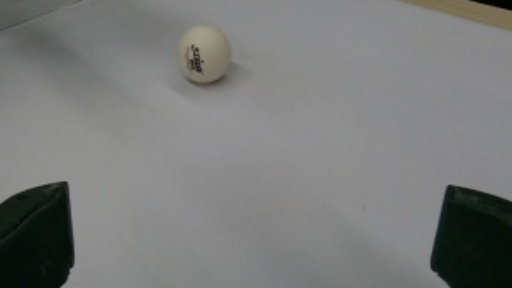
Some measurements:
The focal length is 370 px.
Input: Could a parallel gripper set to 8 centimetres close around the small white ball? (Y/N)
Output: Y
